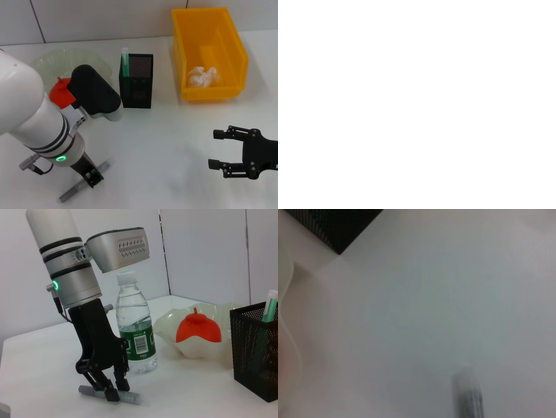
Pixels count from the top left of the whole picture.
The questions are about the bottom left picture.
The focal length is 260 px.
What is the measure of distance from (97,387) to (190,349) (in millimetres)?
170

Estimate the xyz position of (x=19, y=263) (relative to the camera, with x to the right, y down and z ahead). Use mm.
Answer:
(-366, -154, 823)

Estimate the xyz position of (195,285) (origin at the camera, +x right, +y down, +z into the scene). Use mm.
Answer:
(188, -94, 876)

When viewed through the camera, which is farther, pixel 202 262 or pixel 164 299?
pixel 164 299

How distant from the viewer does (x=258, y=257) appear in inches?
24.29

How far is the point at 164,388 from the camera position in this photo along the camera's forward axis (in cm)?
41.0

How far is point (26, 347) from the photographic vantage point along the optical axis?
0.707 metres

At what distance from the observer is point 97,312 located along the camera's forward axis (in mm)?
335

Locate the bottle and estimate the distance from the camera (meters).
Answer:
(134, 332), 0.440 meters

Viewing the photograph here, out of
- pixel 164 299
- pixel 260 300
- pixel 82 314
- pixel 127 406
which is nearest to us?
pixel 82 314

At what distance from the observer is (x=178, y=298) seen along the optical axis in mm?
964

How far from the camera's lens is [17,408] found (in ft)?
1.399

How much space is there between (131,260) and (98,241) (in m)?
0.044

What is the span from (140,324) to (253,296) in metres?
0.365

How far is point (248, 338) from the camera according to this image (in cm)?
34.4

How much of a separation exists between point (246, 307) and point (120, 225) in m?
0.651

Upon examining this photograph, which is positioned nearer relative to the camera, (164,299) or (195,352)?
(195,352)

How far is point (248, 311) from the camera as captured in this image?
381mm
